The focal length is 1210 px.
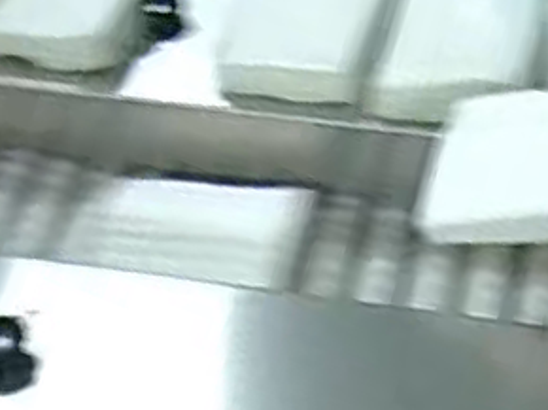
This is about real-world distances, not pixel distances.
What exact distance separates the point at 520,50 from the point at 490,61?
0.056ft

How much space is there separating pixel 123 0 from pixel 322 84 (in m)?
0.129

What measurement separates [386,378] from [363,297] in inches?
1.68

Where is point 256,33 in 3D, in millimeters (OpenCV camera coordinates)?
(-9, -86, 608)

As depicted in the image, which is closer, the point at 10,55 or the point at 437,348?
the point at 437,348

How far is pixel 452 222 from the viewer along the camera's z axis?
1.624 feet

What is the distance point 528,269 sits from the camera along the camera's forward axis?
0.598m

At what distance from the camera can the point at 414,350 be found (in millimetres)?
589

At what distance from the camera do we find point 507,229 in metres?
0.483

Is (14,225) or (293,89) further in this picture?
(14,225)

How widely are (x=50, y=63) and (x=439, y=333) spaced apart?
251 mm

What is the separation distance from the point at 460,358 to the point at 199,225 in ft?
0.493

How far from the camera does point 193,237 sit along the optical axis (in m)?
0.623

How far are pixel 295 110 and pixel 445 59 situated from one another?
7.7cm

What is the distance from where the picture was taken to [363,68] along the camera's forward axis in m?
0.590

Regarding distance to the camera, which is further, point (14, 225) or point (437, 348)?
point (14, 225)

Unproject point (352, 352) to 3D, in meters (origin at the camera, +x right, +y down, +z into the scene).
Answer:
(0.040, 0.075, 0.610)

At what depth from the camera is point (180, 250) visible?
624 mm

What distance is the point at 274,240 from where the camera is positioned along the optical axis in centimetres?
60.7

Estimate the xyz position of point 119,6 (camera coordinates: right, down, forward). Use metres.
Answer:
(-0.082, -0.105, 0.649)

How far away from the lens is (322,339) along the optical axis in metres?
0.614
